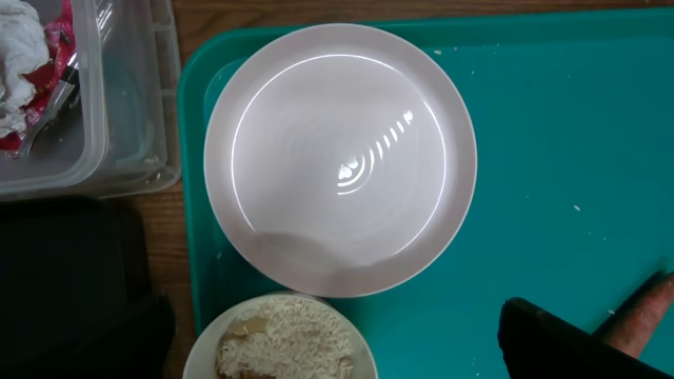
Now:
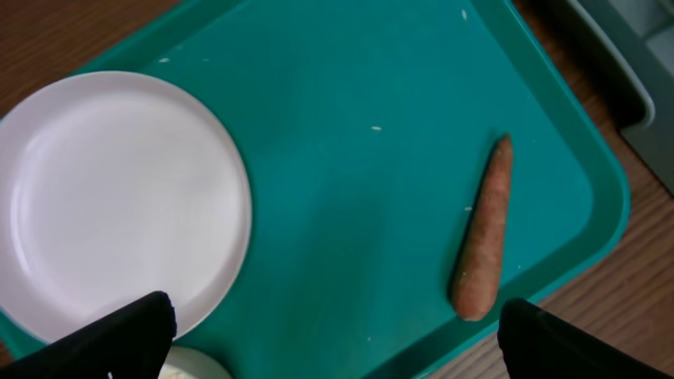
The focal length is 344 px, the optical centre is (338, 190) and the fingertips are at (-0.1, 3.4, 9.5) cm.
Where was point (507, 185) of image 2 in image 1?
[663, 313]
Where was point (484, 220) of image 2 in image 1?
[632, 331]
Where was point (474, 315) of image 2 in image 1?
out of view
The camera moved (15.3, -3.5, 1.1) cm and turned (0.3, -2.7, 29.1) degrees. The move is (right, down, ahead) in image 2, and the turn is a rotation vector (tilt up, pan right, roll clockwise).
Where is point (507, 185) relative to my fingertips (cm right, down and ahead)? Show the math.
Match in image 1: (663, 313)
Lens distortion: small
With the camera's turn undone = (663, 313) rotated by (-0.3, 2.7, -29.1) degrees = (716, 134)
Parallax in x = 716 - 507 = 209 px
Pixels from centre = 716 - 338 = 378 px
Depth = (focal length × move right - pixels from centre × move ahead) / parallax = (344 × 15.3 - 378 × 1.1) / 209 = (5263.2 - 415.8) / 209 = 4847.4 / 209 = 23.2 cm
Right of the camera = (x - centre x) × depth / focal length = (507 - 338) × 23.2 / 344 = 11.4 cm
Down from the camera = (y - centre y) × depth / focal length = (185 - 190) × 23.2 / 344 = -0.3 cm
From the fingertips = (right, down, depth) - fingertips = (11.4, -0.3, 23.2) - (-0.1, 3.4, 9.5) = (11.5, -3.7, 13.7) cm
Would the fingertips close on that exact spot? no
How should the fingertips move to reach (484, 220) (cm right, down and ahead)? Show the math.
Match in image 1: (632, 331)
Lens distortion: small
With the camera's turn undone = (632, 331) rotated by (-0.3, 2.7, -29.1) degrees = (695, 167)
Parallax in x = 695 - 484 = 211 px
Pixels from centre = 695 - 338 = 357 px
Depth = (focal length × move right - pixels from centre × move ahead) / parallax = (344 × 15.3 - 357 × 1.1) / 211 = (5263.2 - 392.7) / 211 = 4870.5 / 211 = 23.1 cm
Right of the camera = (x - centre x) × depth / focal length = (484 - 338) × 23.1 / 344 = 9.8 cm
Down from the camera = (y - centre y) × depth / focal length = (220 - 190) × 23.1 / 344 = 2.0 cm
From the fingertips = (right, down, depth) - fingertips = (9.8, 2.0, 23.1) - (-0.1, 3.4, 9.5) = (9.9, -1.4, 13.6) cm
Would the fingertips close on that exact spot? no
